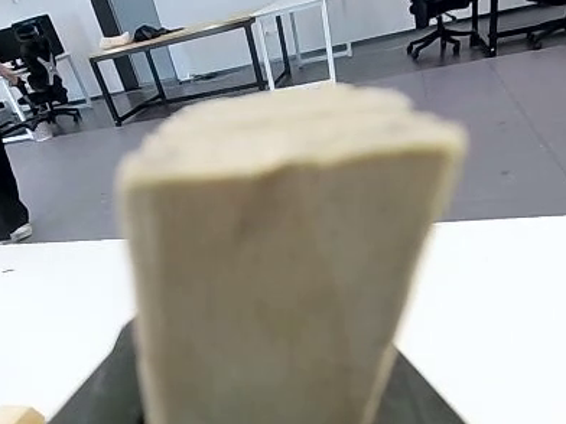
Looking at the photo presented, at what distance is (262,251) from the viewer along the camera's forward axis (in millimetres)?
47

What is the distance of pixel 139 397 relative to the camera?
59mm

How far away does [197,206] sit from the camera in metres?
0.044

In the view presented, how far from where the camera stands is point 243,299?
0.048 meters

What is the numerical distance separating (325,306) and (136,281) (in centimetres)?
2.1

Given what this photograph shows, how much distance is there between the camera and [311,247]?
0.047 m

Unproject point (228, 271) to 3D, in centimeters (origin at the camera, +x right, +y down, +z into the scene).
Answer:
(-0.6, 0.7, 4.7)

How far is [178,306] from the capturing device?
48 millimetres

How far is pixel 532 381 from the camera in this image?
0.262 m

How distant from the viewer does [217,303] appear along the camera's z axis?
48 millimetres

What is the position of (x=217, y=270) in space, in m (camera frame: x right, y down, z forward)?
(-0.007, 0.006, 0.047)

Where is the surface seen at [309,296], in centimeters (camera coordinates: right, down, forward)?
(0.3, 1.0, 4.9)

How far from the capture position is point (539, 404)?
25.0 centimetres

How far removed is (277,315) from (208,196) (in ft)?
0.053
